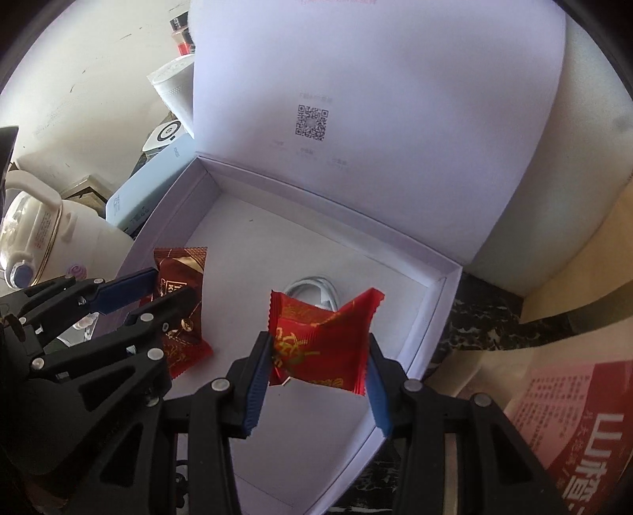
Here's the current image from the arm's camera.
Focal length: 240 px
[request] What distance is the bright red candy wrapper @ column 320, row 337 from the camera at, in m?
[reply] Approximately 0.099 metres.
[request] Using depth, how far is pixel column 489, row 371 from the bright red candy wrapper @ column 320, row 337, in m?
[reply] Approximately 0.094 metres.
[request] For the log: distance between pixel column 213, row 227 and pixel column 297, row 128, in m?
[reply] Approximately 0.129 metres.
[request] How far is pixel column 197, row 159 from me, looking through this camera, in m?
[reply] Approximately 0.172 metres.
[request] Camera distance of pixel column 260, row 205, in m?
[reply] Approximately 0.200 metres.
